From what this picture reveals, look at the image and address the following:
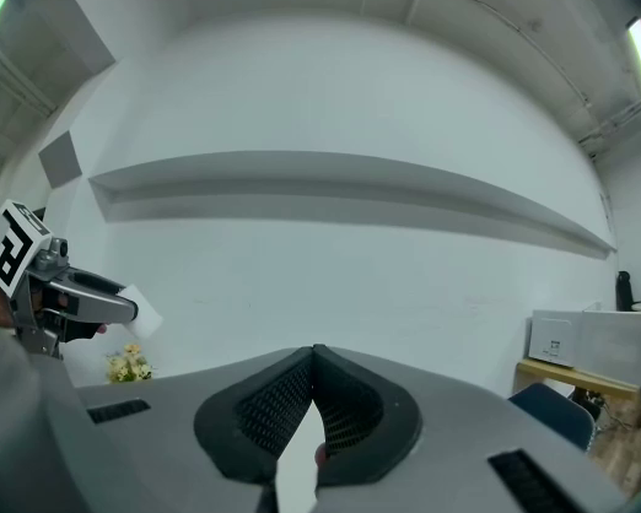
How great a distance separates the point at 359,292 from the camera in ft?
1.900

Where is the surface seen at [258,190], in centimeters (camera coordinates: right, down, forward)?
(-21.2, -22.6, 59.8)

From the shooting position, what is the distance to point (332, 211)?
60.9 centimetres

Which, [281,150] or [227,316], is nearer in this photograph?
[281,150]

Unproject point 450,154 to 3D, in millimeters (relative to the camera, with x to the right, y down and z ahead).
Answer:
(439, -344, 511)

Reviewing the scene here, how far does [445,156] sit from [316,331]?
27.74 inches

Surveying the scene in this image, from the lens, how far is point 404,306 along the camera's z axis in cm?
58.6

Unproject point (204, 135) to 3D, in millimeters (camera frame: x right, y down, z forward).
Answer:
(-354, -374, 452)

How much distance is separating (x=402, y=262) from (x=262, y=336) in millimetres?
518

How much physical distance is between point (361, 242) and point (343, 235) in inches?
2.58

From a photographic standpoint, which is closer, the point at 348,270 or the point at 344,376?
the point at 344,376

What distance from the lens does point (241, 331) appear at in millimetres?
531

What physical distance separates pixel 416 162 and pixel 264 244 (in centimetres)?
53.2

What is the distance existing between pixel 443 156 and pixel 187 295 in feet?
3.157

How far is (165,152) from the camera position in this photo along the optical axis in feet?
1.428

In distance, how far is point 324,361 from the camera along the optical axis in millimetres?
91

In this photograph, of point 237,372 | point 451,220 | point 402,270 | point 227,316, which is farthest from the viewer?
point 451,220

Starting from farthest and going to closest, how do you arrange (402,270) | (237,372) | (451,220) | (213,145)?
(451,220) > (402,270) > (213,145) > (237,372)

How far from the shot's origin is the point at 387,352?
55.9 centimetres

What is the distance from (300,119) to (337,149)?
0.517ft

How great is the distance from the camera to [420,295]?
596 mm

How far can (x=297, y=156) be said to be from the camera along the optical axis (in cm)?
48.4

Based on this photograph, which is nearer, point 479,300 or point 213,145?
point 213,145
